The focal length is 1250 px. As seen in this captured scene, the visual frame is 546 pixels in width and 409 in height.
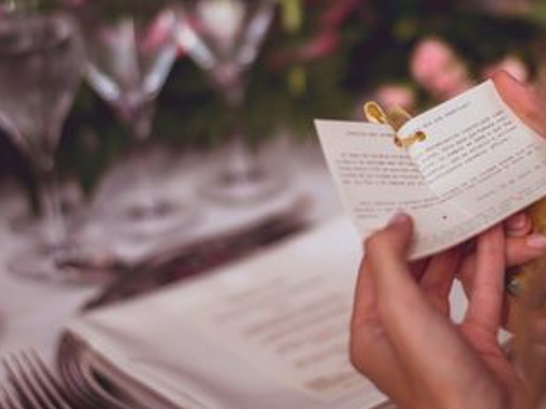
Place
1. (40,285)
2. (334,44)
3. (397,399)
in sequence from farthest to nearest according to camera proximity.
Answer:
(334,44) → (40,285) → (397,399)

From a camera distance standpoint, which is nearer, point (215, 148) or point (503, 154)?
point (503, 154)

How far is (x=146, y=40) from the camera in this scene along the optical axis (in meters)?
1.54

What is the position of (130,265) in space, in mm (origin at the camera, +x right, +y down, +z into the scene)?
(-166, 72, 1497)

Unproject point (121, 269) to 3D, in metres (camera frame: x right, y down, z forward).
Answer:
(-0.18, 0.08, 1.49)

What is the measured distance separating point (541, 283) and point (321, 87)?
0.76m

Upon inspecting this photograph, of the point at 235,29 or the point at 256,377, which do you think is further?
the point at 235,29

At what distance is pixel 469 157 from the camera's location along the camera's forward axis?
3.52 ft

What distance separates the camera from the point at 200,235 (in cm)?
159

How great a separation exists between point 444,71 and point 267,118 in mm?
252

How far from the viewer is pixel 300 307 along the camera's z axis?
51.9 inches

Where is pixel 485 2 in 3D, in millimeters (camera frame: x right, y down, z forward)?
(351, -334, 2047)

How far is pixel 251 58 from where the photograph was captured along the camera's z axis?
167cm

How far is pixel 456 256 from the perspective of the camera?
3.63 feet

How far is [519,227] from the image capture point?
108 centimetres

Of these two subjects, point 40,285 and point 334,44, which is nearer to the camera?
point 40,285

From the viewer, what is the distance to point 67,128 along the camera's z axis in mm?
1678

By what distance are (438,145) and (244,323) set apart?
33 centimetres

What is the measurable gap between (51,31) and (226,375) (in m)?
0.50

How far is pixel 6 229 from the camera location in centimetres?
165

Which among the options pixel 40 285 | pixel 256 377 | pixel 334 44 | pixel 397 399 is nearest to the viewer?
pixel 397 399

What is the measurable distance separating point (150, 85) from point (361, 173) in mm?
601

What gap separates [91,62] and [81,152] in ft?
0.56
